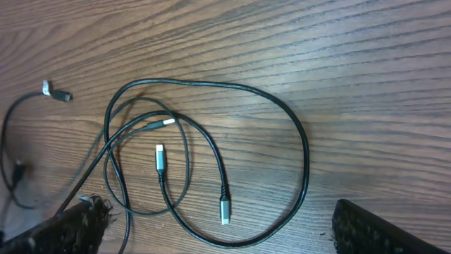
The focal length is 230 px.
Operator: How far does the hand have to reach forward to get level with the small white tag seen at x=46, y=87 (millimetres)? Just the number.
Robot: 218
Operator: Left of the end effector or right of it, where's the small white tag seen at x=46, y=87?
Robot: left
